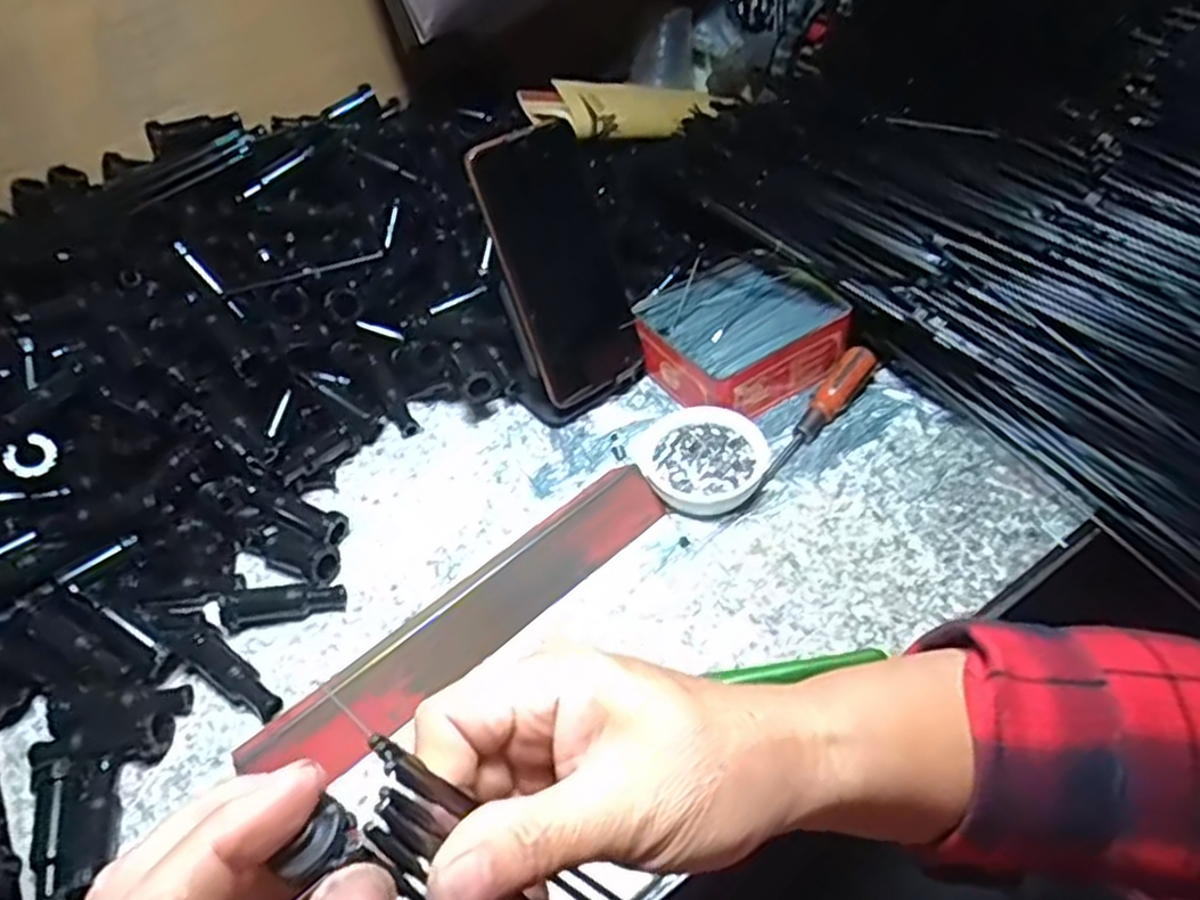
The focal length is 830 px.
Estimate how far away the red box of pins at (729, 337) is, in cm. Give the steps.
Opposite edges: (635, 320), (851, 320)
Actual span across the view ≈ 14.8 cm
Span in pixels = 851 − 635 = 216 px
Depth = focal length × actual span ÷ span in pixels = 830 × 14.8 ÷ 216 = 56.9 cm
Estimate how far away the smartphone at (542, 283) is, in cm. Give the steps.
Opposite edges: (516, 130), (598, 395)
Actual span across the view ≈ 17.4 cm
Span in pixels = √((598 − 516)² + (395 − 130)²) = 277 px
Depth = focal length × actual span ÷ span in pixels = 830 × 17.4 ÷ 277 = 52.1 cm
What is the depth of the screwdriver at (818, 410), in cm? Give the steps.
Opposite edges: (870, 350), (756, 491)
Actual span across the view ≈ 11.5 cm
Span in pixels = √((870 − 756)² + (491 − 350)²) = 181 px
Depth = focal length × actual span ÷ span in pixels = 830 × 11.5 ÷ 181 = 52.7 cm
